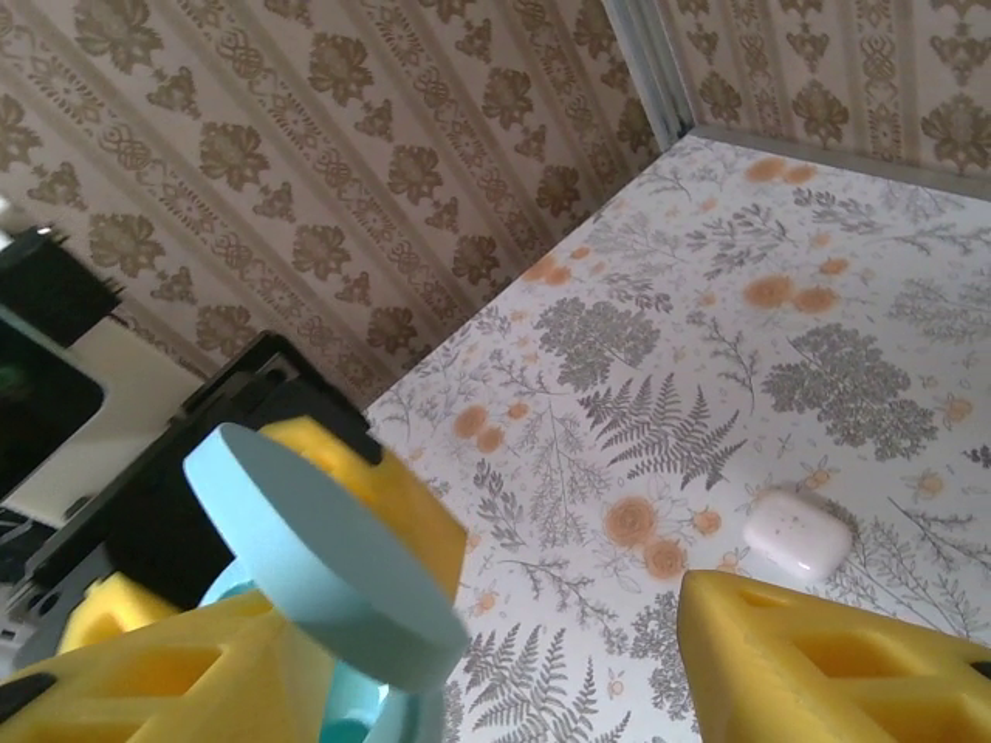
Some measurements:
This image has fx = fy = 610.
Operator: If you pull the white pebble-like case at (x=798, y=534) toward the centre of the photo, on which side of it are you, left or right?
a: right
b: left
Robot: b
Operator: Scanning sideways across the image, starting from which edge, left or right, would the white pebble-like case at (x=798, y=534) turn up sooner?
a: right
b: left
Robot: a
